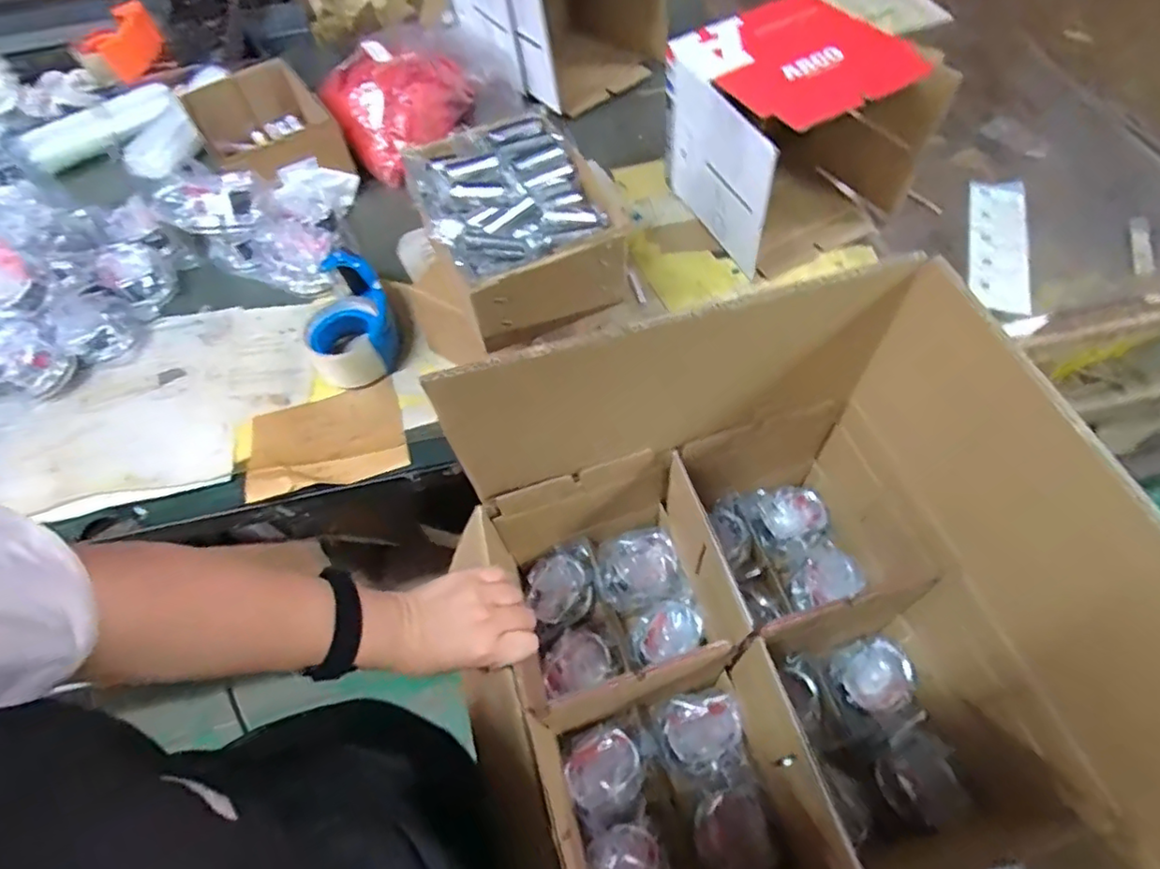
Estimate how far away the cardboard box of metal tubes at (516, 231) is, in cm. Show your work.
Endpoints: (417, 287), (626, 213)
Actual span ≈ 20.4 cm
Apparent span = √((626 − 417)² + (287 − 213)²) = 222 px
Focal length ≈ 600 px
Distance = focal length × actual span / apparent span = 600 × 20.4 / 222 = 55.1 cm
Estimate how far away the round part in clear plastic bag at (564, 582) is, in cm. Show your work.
Endpoints: (567, 544), (566, 626)
Actual span ≈ 9.0 cm
Apparent span = √((567 − 566)² + (626 − 544)²) = 82 px
Distance = focal length × actual span / apparent span = 600 × 9.0 / 82 = 65.9 cm
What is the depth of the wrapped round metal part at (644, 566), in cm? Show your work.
Endpoints: (599, 587), (676, 554)
Actual span ≈ 9.1 cm
Apparent span = √((676 − 599)² + (587 − 554)²) = 84 px
Distance = focal length × actual span / apparent span = 600 × 9.1 / 84 = 65.0 cm
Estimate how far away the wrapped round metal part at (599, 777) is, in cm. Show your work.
Endpoints: (604, 724), (604, 817)
Actual span ≈ 8.7 cm
Apparent span = 817 − 724 = 93 px
Distance = focal length × actual span / apparent span = 600 × 8.7 / 93 = 56.1 cm
